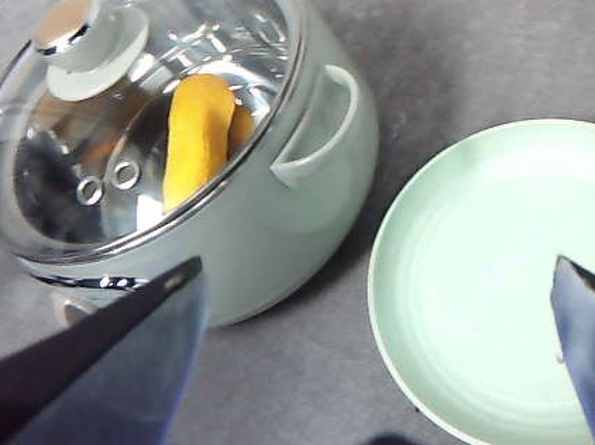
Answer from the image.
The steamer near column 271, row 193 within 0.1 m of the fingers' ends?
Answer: No.
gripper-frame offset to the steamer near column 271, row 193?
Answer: 0.060 m left, 0.078 m down, 0.205 m forward.
